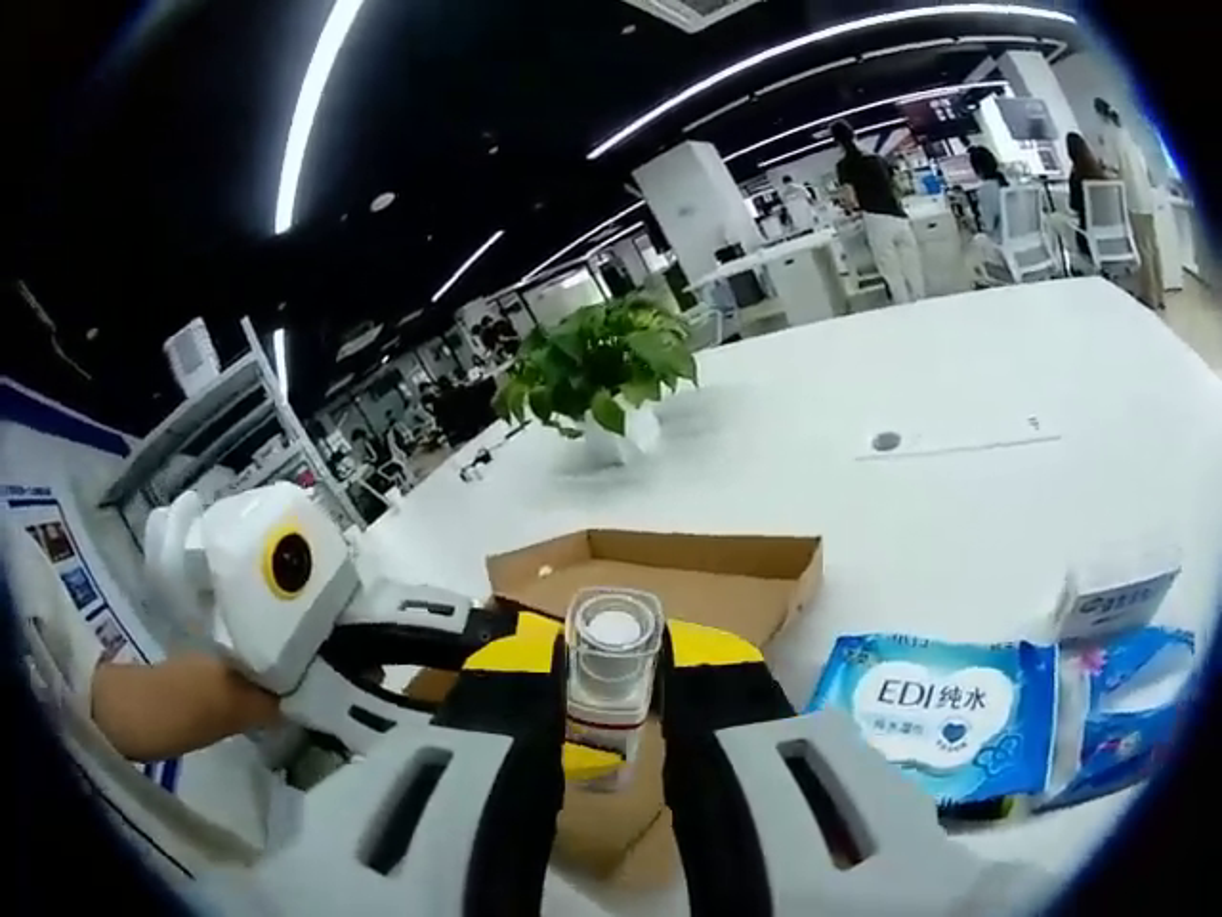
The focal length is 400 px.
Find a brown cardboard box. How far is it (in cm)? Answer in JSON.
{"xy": [739, 583], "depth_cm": 35.3}
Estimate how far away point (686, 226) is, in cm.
487.9
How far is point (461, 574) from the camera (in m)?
0.685
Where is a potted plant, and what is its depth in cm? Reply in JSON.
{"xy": [587, 373], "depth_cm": 63.9}
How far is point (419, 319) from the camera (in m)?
5.493
